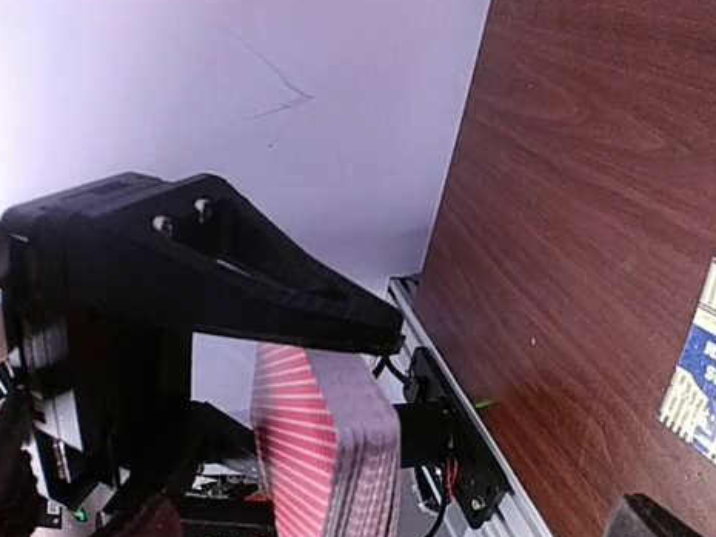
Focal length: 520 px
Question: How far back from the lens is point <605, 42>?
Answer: 30.2 centimetres

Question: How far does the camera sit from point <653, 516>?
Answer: 7.8 centimetres

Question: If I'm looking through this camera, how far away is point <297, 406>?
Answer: 12.2 centimetres

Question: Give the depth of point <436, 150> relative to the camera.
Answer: 56.8 centimetres

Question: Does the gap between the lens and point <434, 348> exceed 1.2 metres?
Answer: no

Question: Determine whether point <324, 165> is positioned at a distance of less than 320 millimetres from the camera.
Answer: no

